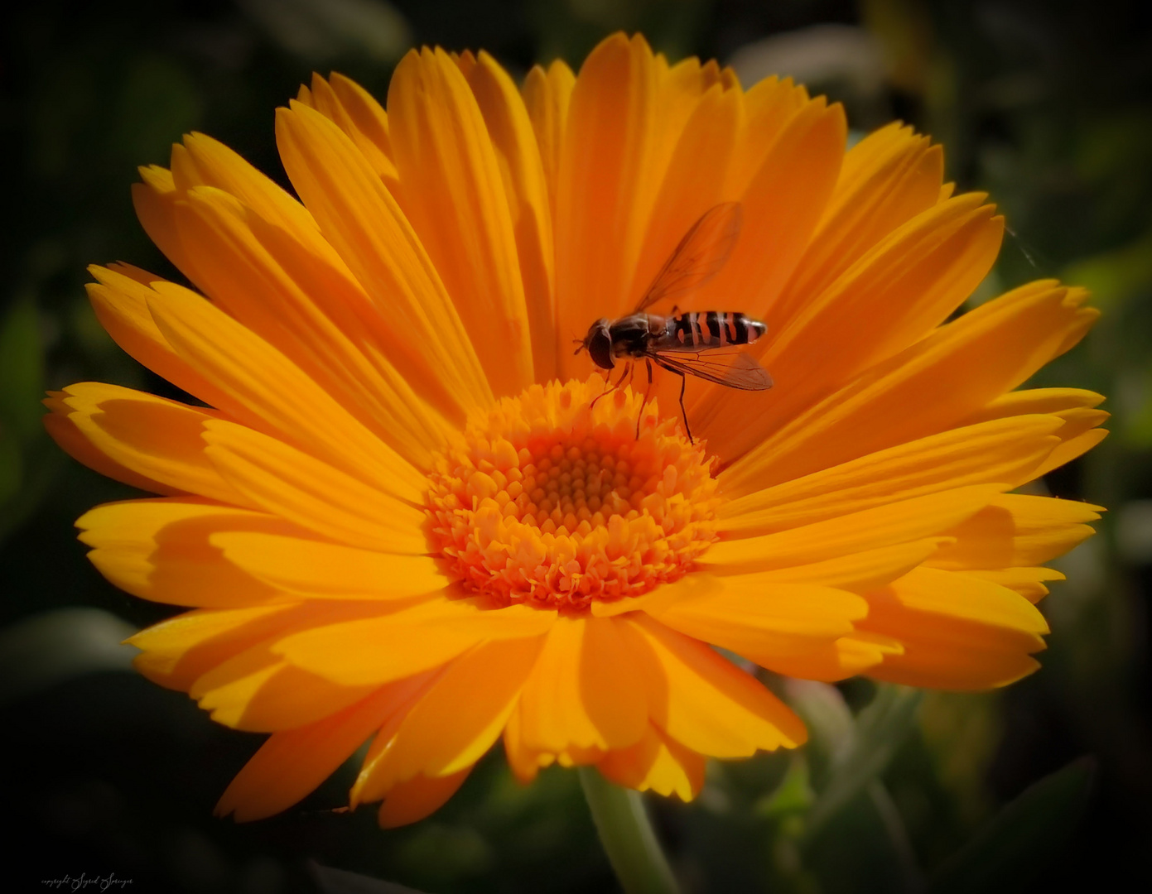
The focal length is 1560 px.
Along its longest axis, how long is the orange petal near (928, 384)? Answer in a sentence.
Answer:
I make the orange petal near (928, 384) about 21 mm.
Tell me the distance from the viewpoint to the hoverfly. Answer in a sentence.
Answer:
It's roughly 95 mm from the lens.
distance camera the transparent wing near (716, 367)
Answer in a sentence.
Answer:
The transparent wing near (716, 367) sits about 95 mm away.
How far into the scene is the orange petal near (928, 384), counting from the camera? Tell me briefly.
Answer:
Looks like 83 mm.
